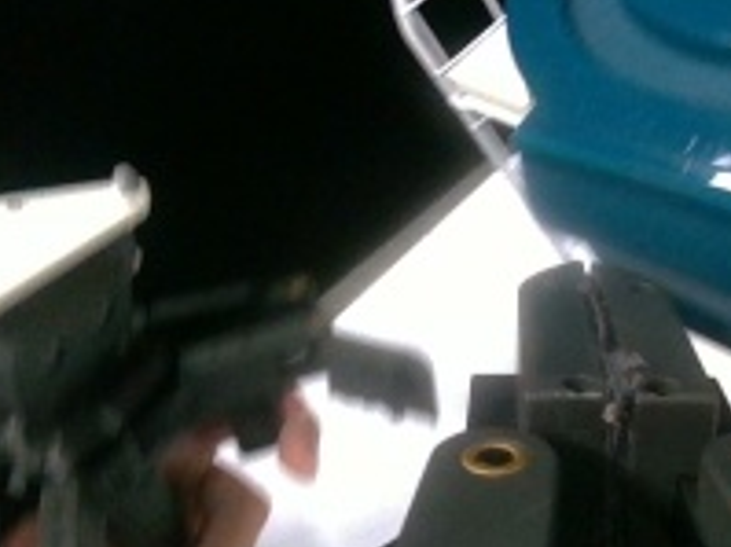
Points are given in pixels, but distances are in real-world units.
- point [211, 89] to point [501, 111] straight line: 863 mm
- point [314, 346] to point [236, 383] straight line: 26 mm
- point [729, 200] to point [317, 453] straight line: 215 mm
